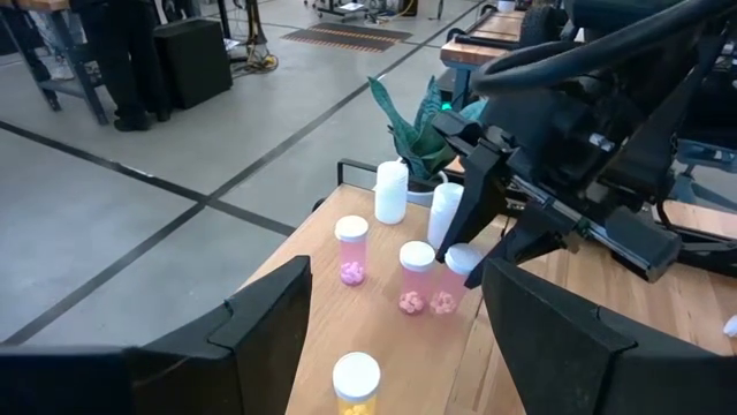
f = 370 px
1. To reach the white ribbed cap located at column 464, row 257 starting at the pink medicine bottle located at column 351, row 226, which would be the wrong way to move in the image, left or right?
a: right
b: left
b: left
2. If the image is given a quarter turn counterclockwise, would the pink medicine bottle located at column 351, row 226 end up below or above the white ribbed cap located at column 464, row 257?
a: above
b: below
b: below
